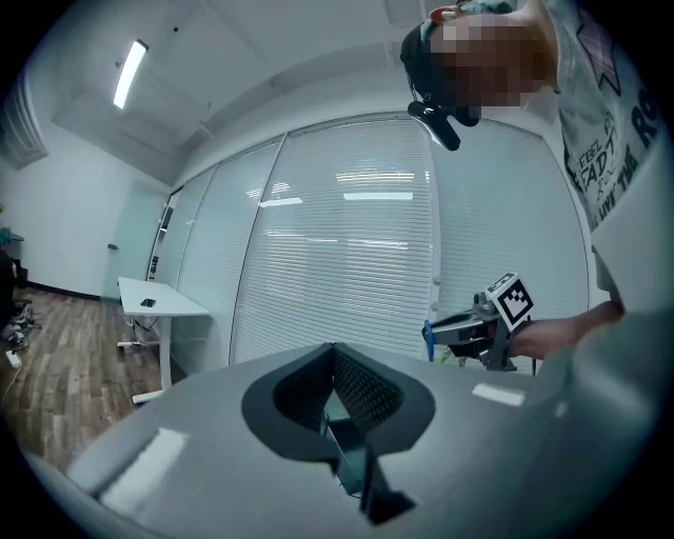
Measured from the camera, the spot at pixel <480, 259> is 56.5cm away.
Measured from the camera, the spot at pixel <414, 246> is 67.7cm away.
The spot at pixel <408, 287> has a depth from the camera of 65.4cm.
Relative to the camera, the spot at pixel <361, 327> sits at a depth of 68.6cm.
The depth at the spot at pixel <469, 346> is 19.6cm.
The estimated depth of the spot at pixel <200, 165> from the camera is 185.1cm.
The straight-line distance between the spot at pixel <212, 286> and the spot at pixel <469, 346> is 149.5cm.
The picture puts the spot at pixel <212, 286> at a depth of 109.4cm.
